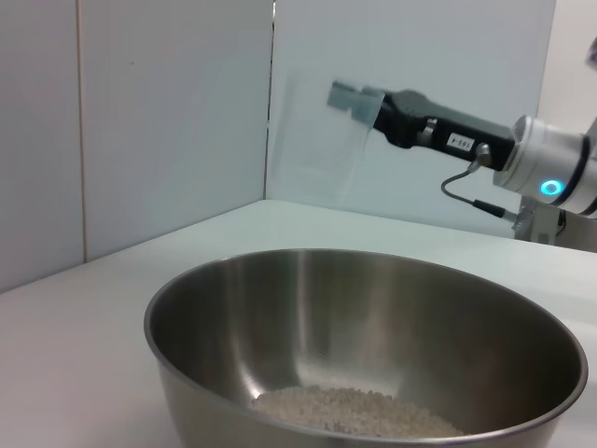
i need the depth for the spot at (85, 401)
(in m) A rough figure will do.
Looks like 0.37m.
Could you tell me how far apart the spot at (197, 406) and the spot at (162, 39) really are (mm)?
Looks like 516mm.
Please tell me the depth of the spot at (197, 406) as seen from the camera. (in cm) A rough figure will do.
Roughly 23cm from the viewpoint.
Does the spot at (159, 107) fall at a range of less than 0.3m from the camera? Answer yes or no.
No.
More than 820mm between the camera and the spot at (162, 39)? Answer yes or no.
No.
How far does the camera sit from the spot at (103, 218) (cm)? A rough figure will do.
It's roughly 62cm from the lens.
